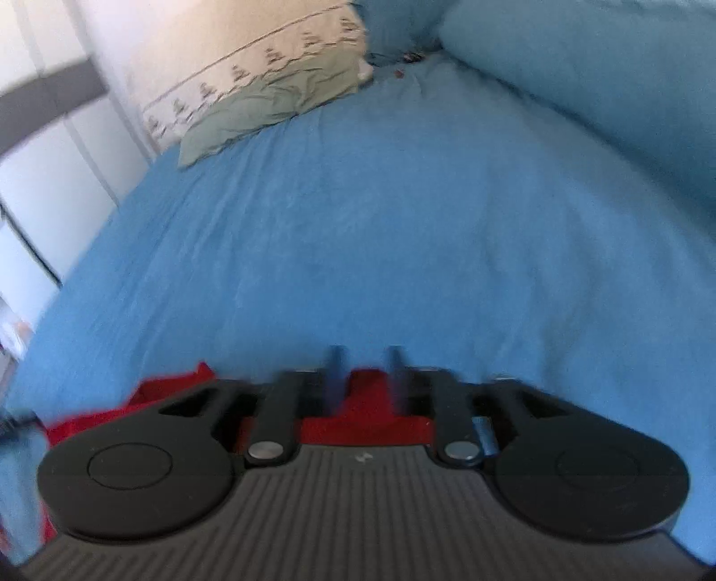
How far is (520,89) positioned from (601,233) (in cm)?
35.7

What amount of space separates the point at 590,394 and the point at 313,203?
0.35m

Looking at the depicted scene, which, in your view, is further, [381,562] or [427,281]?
[427,281]

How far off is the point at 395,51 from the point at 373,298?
994 millimetres

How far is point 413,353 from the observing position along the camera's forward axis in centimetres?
20.7

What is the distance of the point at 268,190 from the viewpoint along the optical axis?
1.580 feet

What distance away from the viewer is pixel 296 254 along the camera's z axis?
33.0 centimetres

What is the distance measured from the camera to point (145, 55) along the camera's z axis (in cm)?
92.6

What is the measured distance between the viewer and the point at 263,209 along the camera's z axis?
43.5 cm

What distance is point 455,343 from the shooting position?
0.20 meters

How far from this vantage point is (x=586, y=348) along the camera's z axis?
0.538 ft

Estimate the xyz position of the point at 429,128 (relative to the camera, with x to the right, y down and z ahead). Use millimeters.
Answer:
(102, -242, 471)

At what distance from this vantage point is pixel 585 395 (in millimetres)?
146

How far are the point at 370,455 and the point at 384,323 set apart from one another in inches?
6.87

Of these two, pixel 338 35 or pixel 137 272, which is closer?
pixel 137 272

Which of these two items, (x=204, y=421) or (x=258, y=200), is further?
(x=258, y=200)

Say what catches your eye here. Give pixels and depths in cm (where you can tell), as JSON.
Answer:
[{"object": "blue duvet roll", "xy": [595, 81], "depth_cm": 24.5}, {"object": "red garment", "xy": [367, 411]}]

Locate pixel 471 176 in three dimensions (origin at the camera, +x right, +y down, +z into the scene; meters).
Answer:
(0.116, -0.115, 0.333)
